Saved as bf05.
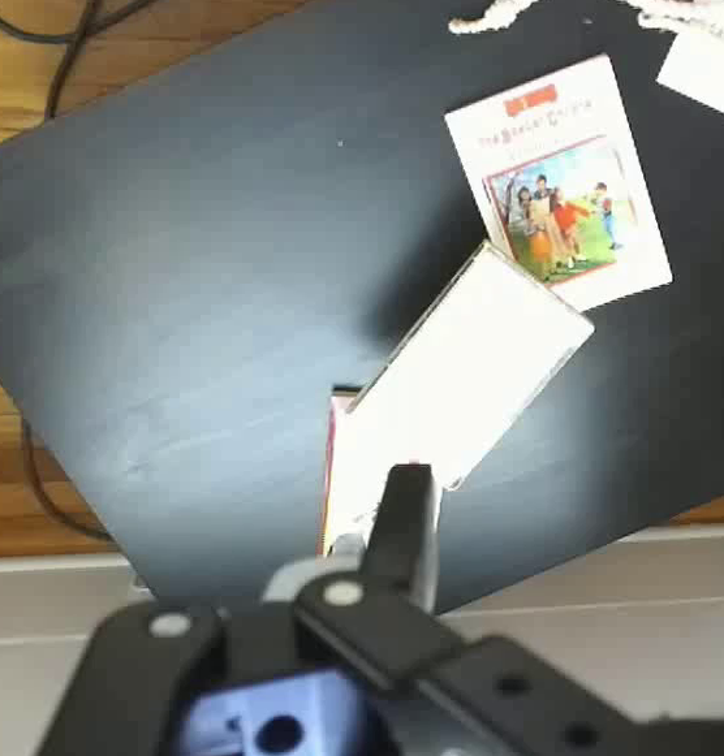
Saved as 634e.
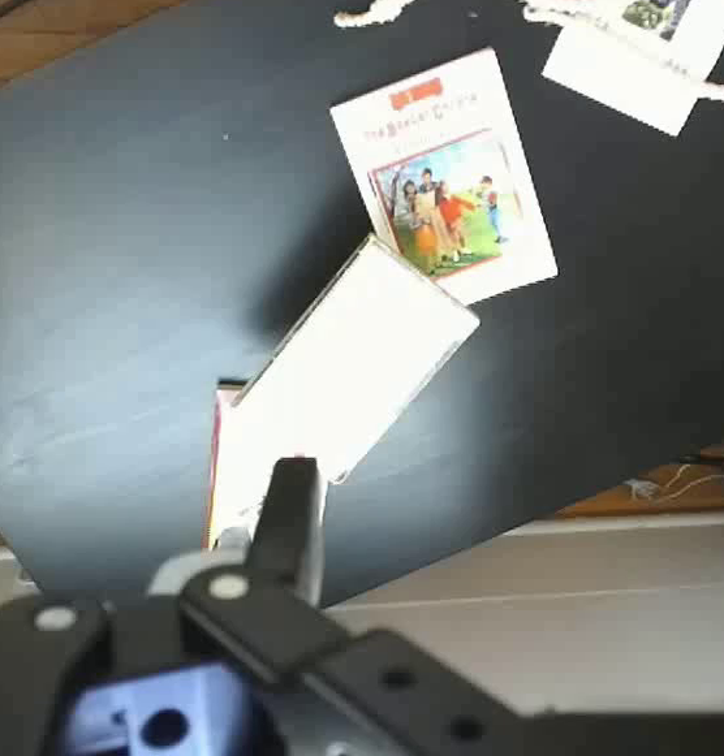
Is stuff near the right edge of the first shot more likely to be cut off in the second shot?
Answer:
No.
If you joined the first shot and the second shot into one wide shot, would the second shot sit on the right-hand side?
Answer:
Yes.
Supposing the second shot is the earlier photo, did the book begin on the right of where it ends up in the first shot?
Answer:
No.
